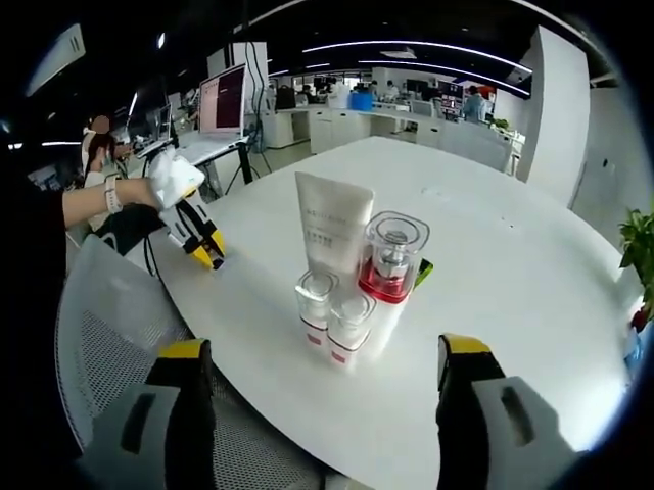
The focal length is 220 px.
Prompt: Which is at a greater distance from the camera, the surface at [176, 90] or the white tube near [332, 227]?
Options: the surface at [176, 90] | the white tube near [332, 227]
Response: the surface at [176, 90]

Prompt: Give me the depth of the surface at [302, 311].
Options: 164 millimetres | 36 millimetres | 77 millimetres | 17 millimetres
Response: 164 millimetres

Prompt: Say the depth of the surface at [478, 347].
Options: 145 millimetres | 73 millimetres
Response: 73 millimetres

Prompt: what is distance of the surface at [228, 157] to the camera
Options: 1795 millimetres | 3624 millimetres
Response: 1795 millimetres

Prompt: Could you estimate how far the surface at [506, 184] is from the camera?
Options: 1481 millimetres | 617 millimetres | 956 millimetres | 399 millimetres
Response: 617 millimetres

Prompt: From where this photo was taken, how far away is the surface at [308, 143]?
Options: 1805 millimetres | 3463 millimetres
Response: 3463 millimetres

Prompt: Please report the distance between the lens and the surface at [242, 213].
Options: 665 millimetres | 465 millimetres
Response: 465 millimetres

